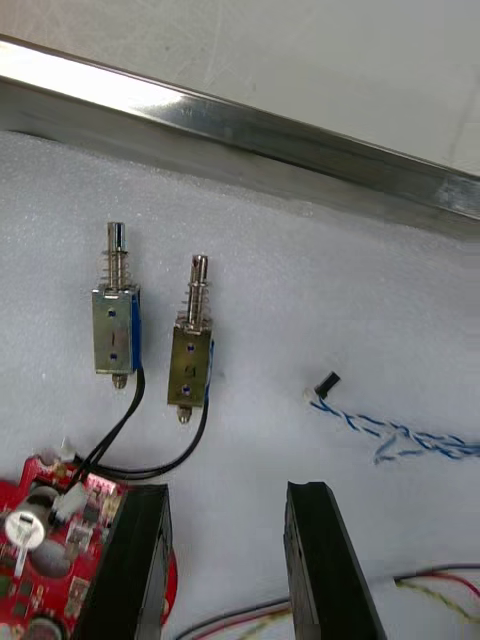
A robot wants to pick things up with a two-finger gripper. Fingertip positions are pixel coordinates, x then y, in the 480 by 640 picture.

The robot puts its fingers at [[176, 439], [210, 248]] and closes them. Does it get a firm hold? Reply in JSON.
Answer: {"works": true}

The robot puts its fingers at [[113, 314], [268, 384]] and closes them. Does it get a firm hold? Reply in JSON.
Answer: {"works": false, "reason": "blocked"}

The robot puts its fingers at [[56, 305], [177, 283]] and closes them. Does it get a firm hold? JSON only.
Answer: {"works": true}

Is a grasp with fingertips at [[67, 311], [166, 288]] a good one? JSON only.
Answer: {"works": true}

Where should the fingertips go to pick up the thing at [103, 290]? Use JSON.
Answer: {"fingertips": [[67, 295], [171, 295]]}

